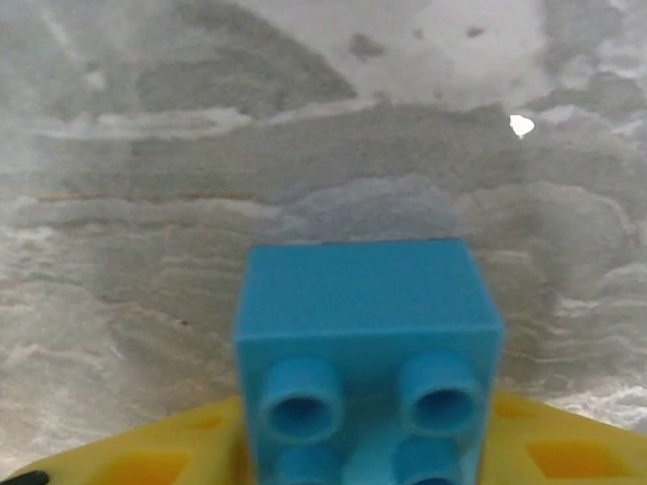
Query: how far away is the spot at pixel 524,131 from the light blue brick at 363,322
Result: 32 mm
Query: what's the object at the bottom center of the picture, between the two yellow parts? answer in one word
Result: brick
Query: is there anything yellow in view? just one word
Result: yes
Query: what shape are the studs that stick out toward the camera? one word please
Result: round
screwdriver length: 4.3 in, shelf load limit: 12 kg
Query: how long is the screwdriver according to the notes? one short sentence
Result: the screwdriver is 4.3 in long.
